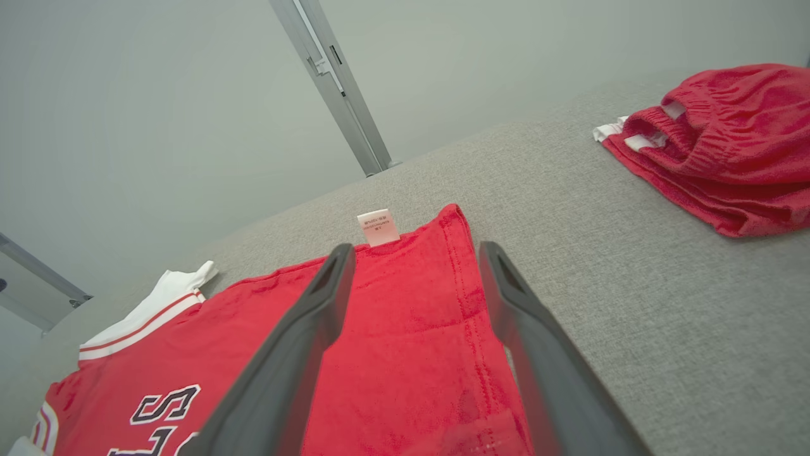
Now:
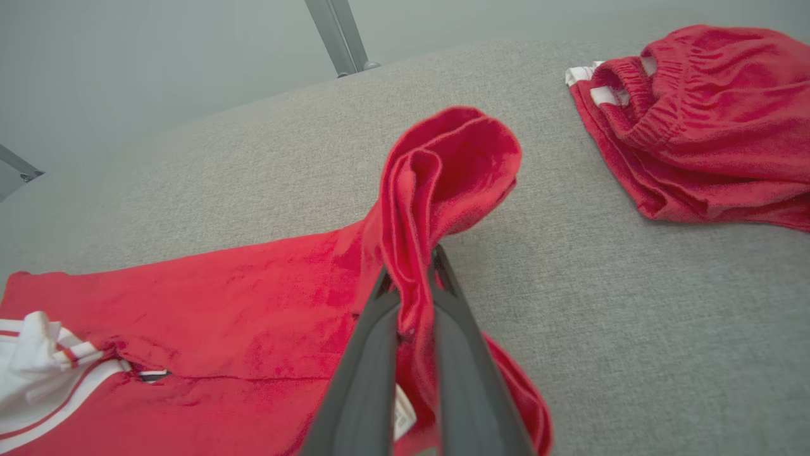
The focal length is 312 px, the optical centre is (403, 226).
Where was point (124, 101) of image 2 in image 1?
[176, 221]
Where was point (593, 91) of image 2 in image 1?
[628, 140]
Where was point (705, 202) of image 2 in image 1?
[787, 209]
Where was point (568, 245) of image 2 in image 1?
[662, 277]
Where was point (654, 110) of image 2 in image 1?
[703, 138]
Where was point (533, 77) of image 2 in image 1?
[563, 141]
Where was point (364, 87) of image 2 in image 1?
[405, 175]
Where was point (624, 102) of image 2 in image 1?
[660, 144]
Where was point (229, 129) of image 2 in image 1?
[284, 228]
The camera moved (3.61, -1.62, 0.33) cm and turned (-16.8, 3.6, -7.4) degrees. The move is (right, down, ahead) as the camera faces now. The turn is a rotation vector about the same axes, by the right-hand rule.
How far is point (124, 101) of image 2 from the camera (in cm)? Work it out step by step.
Same point in image 1: (176, 221)
Lens distortion: too large to triangulate
Estimated depth ≈ 61.2 cm
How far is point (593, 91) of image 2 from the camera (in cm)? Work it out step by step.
Same point in image 1: (628, 140)
Lens distortion: small
With the camera's turn undone = (628, 140) rotated by (16.8, -3.6, 7.4) degrees = (639, 70)
Disparity in x = 639 - 593 = 46 px
Pixels from centre = 639 - 403 = 236 px
Depth = (focal length × move right - pixels from centre × move ahead) / disparity = (312 × 3.61 - 236 × 0.33) / 46 = (1126.32 - 77.88) / 46 = 1048.44 / 46 = 22.8 cm
